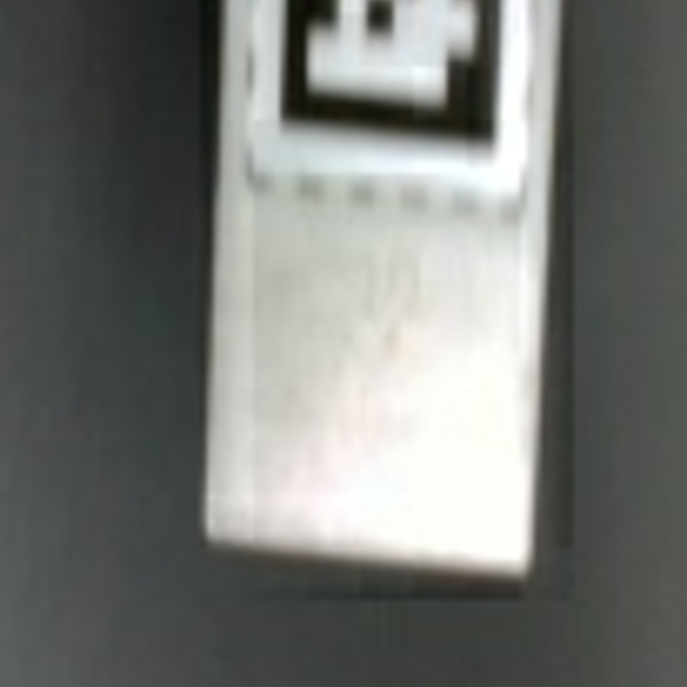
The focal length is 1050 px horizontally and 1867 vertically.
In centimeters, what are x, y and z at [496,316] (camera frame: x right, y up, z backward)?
(1.4, 0.1, -9.4)

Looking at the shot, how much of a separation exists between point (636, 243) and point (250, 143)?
5.6cm

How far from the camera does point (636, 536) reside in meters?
0.13

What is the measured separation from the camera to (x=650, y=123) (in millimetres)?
125

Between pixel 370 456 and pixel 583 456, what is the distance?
0.04 m

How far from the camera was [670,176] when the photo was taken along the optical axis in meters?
0.13

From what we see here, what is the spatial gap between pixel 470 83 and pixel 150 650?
0.06m

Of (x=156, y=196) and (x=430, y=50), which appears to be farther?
(x=156, y=196)

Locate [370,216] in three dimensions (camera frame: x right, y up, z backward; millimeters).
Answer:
(2, 6, -93)

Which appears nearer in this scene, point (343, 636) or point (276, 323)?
point (276, 323)

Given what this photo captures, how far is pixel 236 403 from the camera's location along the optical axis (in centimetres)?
9.3

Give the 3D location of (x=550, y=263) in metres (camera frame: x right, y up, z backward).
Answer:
(0.025, 0.005, -0.126)

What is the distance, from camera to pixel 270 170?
0.09 m

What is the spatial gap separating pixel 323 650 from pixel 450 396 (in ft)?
0.14

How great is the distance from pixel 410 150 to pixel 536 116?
1.1 centimetres

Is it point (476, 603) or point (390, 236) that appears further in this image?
point (476, 603)

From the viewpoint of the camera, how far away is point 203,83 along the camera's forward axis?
0.12 meters

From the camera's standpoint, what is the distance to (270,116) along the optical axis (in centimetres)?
9.1

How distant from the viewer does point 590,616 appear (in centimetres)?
13.2

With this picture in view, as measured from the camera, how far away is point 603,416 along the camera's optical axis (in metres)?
0.13
